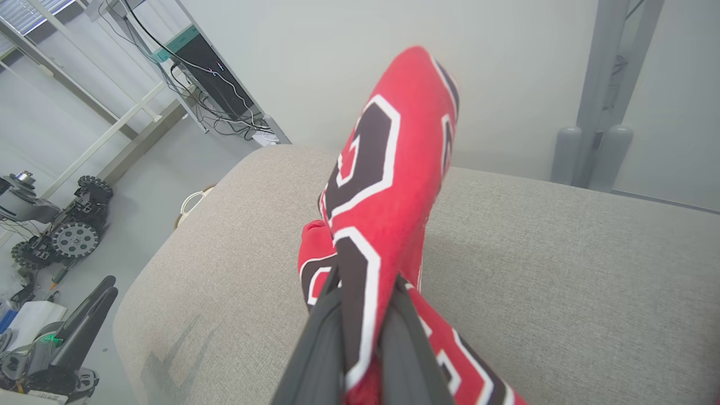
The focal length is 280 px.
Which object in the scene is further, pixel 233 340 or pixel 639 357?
pixel 233 340

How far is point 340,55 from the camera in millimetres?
646

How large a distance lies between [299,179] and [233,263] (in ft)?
0.596

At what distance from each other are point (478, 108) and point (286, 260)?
0.474m

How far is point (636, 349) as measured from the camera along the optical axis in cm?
20.3

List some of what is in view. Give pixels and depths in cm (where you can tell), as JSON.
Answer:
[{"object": "wheeled machine", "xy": [62, 225], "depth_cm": 138.6}, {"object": "garment", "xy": [374, 186]}]

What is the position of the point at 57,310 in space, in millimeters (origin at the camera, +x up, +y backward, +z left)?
(-506, -1213, 1394)

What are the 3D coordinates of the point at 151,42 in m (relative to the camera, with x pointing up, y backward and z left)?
(0.746, -1.267, 0.974)

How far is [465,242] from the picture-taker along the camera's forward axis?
0.311m

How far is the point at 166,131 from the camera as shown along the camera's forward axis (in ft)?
6.359

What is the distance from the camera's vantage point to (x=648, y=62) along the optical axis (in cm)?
36.1

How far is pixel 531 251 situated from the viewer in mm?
281

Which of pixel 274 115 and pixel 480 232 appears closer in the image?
pixel 480 232

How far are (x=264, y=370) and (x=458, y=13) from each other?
57.4 cm

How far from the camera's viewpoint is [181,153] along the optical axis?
5.497 ft

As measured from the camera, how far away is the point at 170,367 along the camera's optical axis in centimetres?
36.4

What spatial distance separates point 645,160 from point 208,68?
1.607 metres

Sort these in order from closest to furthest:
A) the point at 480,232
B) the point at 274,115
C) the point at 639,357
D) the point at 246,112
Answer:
the point at 639,357 < the point at 480,232 < the point at 274,115 < the point at 246,112
